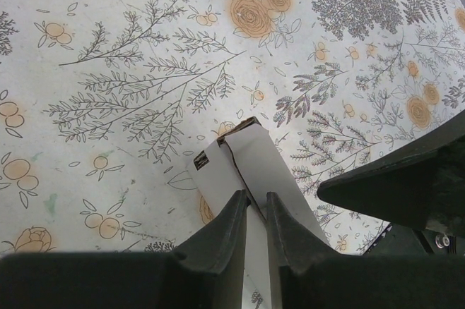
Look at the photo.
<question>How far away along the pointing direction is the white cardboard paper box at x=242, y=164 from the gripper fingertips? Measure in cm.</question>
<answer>1.3</answer>
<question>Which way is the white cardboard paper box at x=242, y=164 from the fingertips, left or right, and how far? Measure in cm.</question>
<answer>0.7 left</answer>
